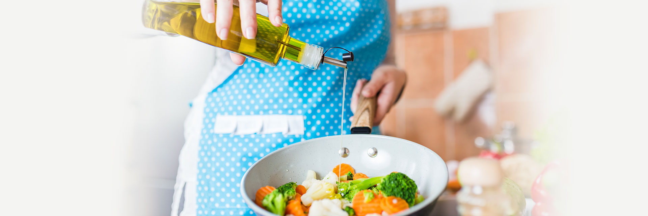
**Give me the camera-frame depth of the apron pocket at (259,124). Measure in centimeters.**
68.5cm

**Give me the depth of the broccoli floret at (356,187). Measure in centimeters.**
49.4cm

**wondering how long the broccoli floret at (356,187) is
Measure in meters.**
0.056m

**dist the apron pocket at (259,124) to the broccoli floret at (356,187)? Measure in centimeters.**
24.7cm

